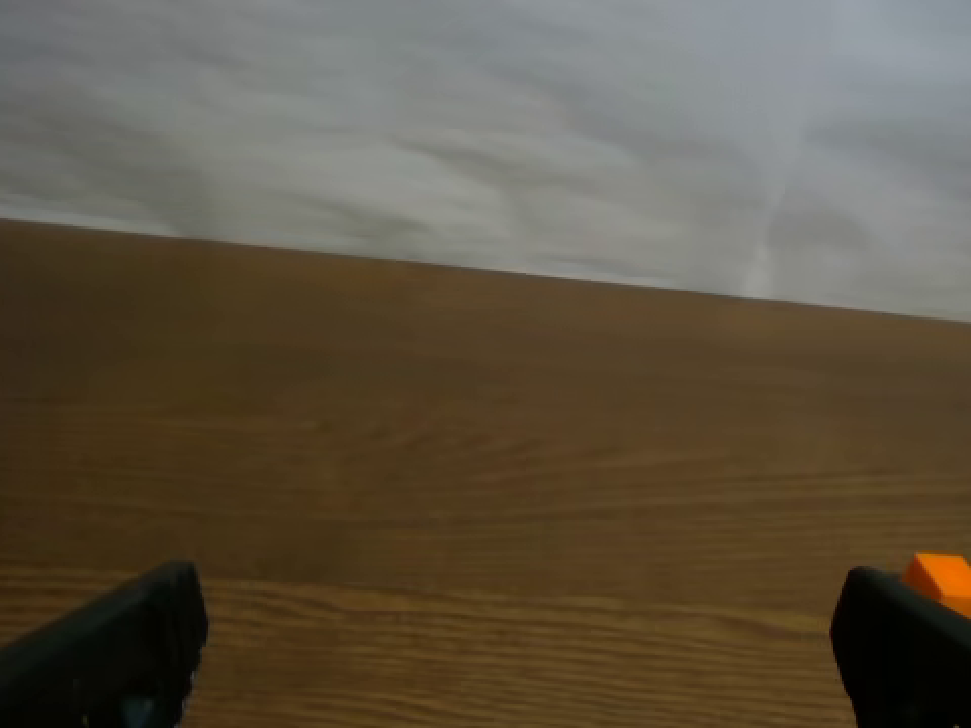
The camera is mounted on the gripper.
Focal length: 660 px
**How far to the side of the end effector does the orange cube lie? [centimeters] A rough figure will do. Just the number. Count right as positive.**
20

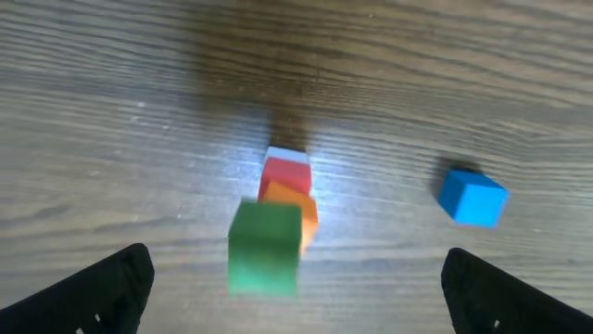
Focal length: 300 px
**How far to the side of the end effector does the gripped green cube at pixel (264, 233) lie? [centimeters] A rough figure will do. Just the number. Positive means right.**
-1

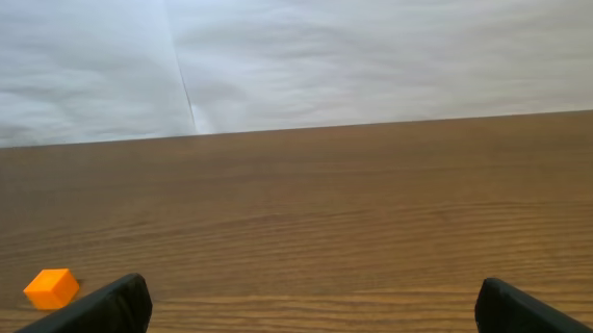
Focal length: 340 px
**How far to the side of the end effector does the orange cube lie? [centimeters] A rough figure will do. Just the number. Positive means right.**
-24

